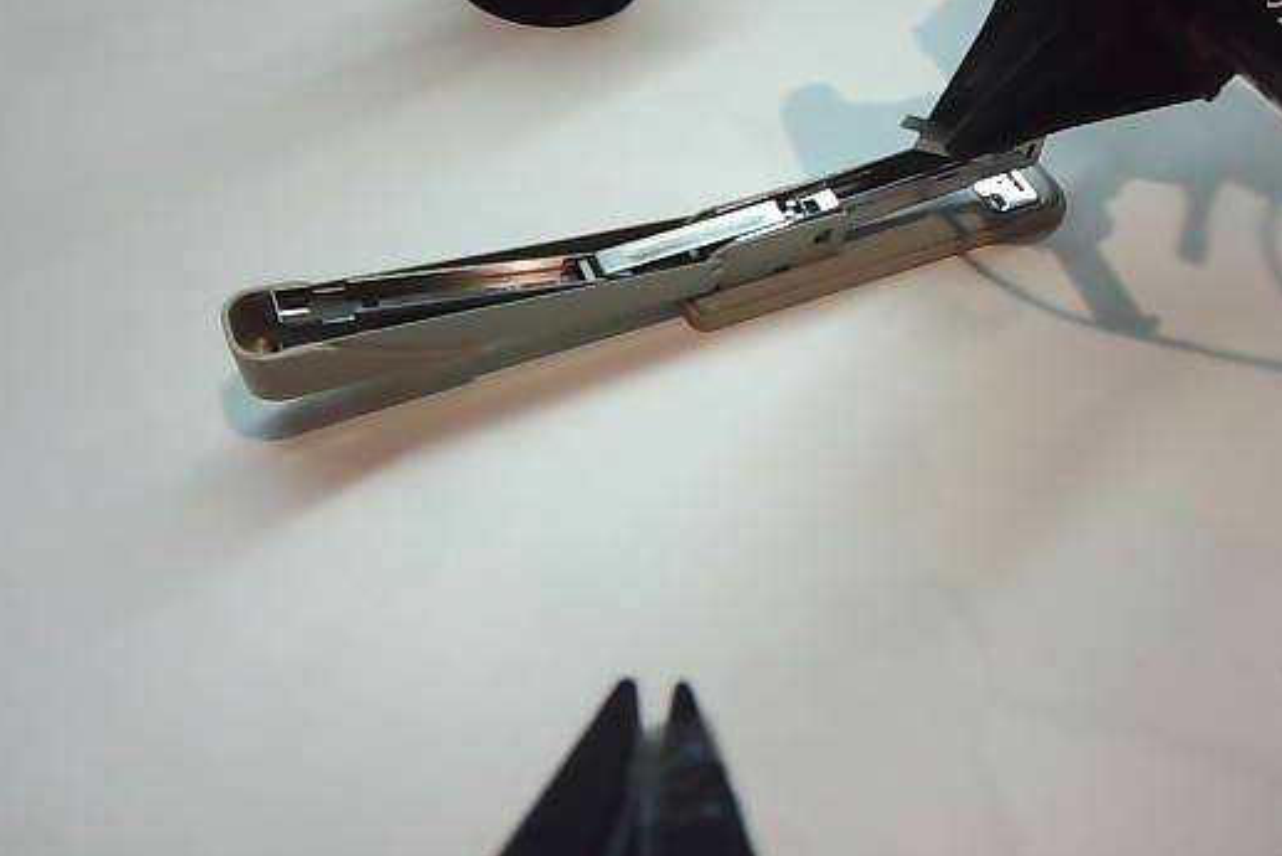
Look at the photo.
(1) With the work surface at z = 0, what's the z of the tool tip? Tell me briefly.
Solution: I'd estimate 20.3 cm.
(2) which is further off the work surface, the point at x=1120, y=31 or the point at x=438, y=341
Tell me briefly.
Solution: It's the point at x=1120, y=31.
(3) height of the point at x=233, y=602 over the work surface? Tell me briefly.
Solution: It's 0.0 cm up.
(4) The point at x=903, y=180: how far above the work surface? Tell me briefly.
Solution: Its height is 3.0 cm.
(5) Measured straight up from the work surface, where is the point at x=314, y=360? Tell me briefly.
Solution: Its height is 3.6 cm.
